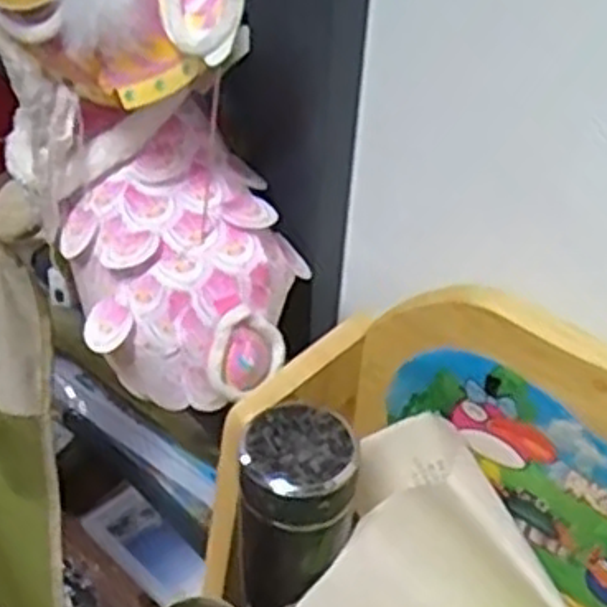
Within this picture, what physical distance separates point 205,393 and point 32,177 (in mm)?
163

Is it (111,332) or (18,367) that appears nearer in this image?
(111,332)

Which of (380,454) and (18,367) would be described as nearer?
(380,454)

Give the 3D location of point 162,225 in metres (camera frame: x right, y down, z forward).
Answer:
(-0.078, -0.043, 0.534)

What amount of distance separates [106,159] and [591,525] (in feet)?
1.11

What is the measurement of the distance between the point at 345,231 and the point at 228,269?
0.12 meters

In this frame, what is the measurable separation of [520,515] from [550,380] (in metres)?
0.11

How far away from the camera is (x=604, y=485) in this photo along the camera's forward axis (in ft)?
1.66

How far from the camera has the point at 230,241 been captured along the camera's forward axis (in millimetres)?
536

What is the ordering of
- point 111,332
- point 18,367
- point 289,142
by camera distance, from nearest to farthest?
point 111,332
point 289,142
point 18,367

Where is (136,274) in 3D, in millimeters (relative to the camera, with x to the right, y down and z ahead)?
(-91, -15, 523)

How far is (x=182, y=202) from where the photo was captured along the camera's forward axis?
1.779 ft

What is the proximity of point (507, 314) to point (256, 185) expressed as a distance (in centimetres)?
17.5

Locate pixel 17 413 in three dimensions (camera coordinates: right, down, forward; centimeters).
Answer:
(-23.8, 9.1, 78.4)

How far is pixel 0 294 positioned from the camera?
72.8cm

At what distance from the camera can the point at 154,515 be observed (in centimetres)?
130.5

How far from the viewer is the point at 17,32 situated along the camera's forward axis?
0.49 meters

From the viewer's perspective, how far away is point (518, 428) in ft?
1.75

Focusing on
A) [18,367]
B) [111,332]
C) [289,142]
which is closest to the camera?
[111,332]

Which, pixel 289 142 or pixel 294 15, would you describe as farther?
pixel 289 142

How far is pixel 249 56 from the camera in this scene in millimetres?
573

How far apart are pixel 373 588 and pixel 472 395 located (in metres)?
0.13

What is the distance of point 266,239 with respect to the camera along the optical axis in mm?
548
